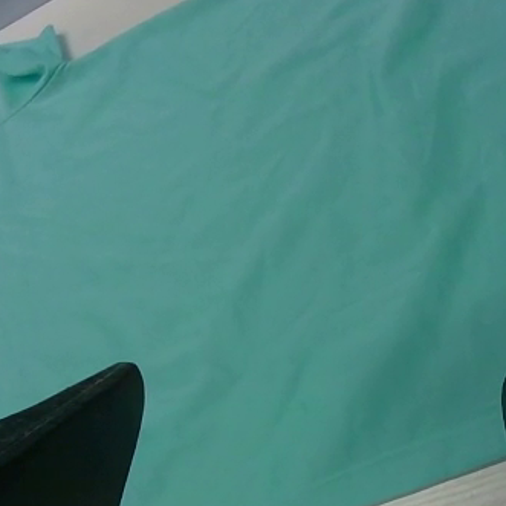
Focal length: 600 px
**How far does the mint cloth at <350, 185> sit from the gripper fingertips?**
10.0in.

